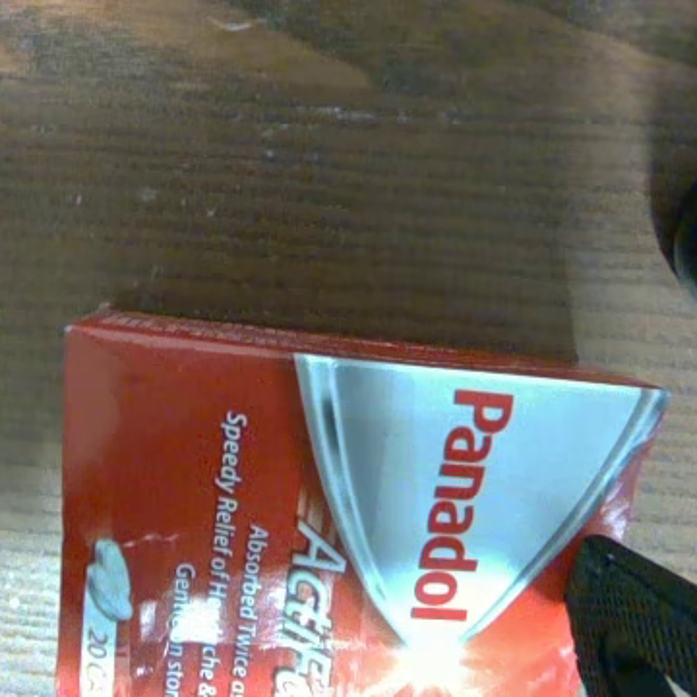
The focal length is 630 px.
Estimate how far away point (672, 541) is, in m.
0.127
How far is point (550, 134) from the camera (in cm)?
11.4
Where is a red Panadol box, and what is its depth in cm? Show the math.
Pixel: (337, 492)
Endpoints: (66, 503), (627, 517)
Size in the image = √((627 − 66)² + (517 − 503)²) = 561 px
True size ≈ 8.4 cm
Depth = focal length × true size / size in the image = 630 × 8.4 / 561 = 9.4 cm
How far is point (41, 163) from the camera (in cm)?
11.7
